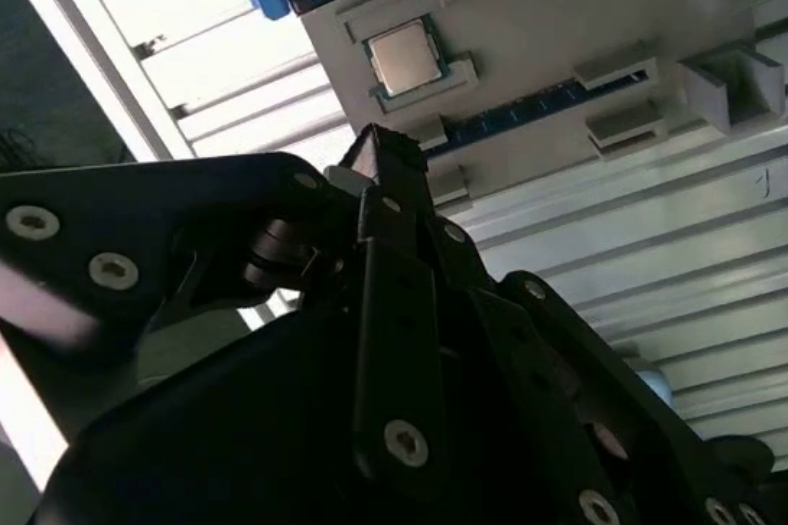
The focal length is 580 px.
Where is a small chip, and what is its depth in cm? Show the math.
Location: (400, 56)
Edge pixels: (375, 70), (437, 45)
Size in the image = √((437 − 375)² + (70 − 45)²) = 67 px
True size ≈ 3.5 cm
Depth = focal length × true size / size in the image = 580 × 3.5 / 67 = 30.3 cm
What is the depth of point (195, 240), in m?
0.10
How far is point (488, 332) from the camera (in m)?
0.09
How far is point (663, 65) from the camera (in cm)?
30.8
